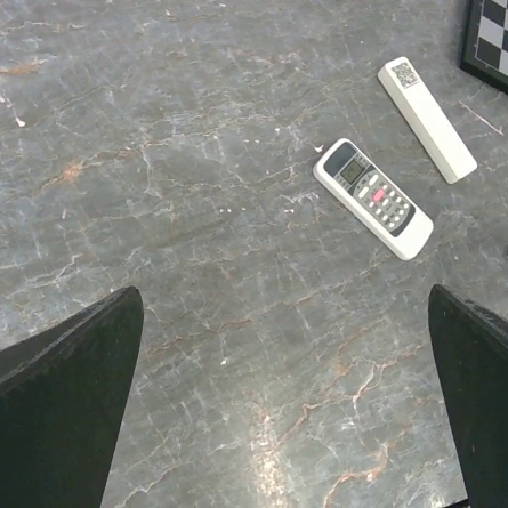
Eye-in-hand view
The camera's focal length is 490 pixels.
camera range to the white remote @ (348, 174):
48.2 cm
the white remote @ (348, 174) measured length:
13.4 cm
